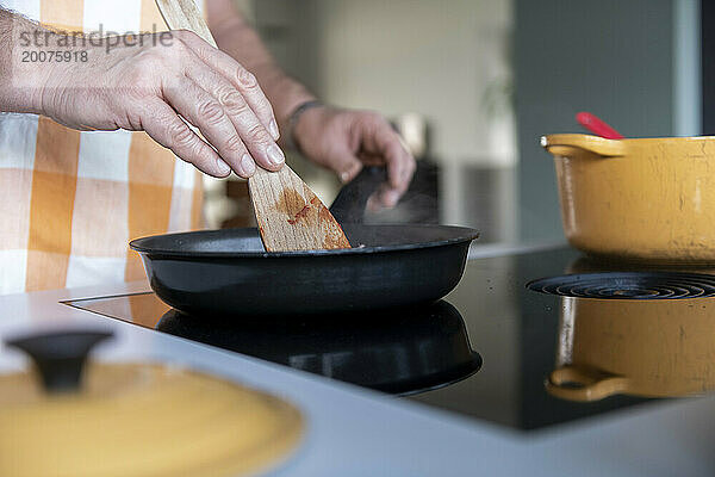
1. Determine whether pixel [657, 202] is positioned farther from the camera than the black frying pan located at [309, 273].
yep
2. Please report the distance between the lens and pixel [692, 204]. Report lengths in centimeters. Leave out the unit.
116.3
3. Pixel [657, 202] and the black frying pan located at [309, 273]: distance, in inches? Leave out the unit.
17.3
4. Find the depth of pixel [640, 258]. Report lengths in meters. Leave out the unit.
1.189
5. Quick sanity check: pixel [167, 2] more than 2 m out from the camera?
nope
